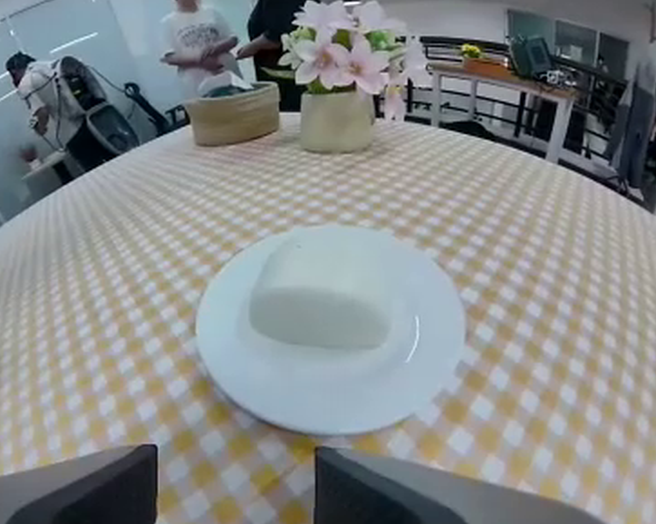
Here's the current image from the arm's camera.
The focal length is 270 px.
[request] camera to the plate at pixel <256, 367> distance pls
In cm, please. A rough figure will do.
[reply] 14 cm.
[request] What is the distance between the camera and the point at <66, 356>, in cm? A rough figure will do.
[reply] 13 cm.
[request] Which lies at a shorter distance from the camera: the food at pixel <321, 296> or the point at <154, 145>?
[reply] The food at pixel <321, 296>.
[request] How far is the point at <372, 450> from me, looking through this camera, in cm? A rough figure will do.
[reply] 11 cm.
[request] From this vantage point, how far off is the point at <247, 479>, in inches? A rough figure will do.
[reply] 4 in.
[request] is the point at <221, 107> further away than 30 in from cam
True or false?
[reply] False.
